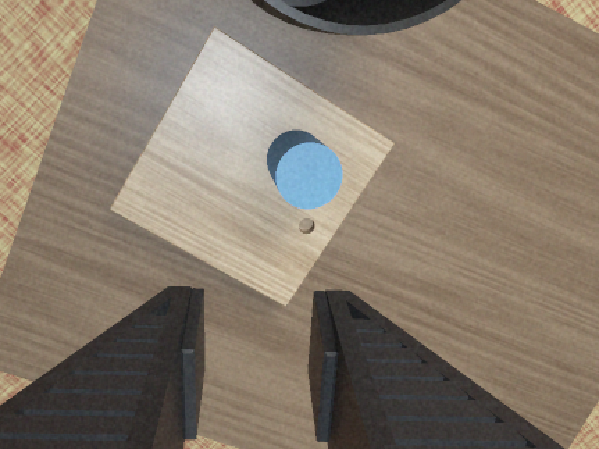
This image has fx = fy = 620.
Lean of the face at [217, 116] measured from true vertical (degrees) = 90
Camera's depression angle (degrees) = 73
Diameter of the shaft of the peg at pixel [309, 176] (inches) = 1
